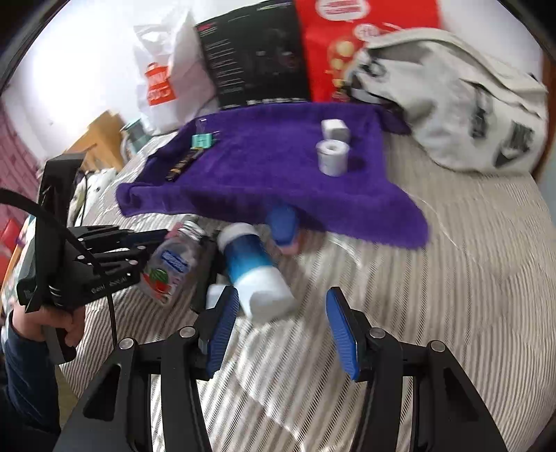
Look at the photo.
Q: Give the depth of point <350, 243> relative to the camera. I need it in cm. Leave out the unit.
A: 17.9
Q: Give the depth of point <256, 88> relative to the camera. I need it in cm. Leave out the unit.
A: 35.3
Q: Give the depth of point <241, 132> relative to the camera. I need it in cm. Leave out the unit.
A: 33.0
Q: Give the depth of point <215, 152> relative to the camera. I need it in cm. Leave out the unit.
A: 30.7
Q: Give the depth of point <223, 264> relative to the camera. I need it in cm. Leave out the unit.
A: 18.0
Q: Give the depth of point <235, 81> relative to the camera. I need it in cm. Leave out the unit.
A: 34.8
